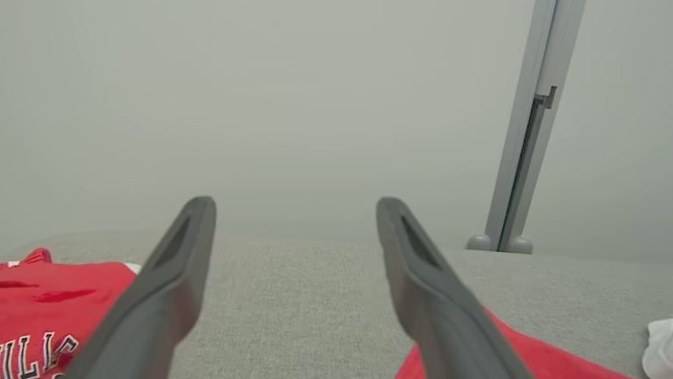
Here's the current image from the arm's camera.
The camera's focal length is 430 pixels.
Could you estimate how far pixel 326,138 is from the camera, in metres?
It's 0.70 metres away.
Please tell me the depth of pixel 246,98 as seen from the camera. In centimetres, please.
The camera is 68 centimetres from pixel 246,98.
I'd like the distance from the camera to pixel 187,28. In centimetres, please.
64 centimetres from the camera.
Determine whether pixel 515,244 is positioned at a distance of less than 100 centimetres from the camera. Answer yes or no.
Yes
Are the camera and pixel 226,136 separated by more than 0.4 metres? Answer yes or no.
Yes
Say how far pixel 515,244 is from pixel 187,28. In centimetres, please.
~65 centimetres
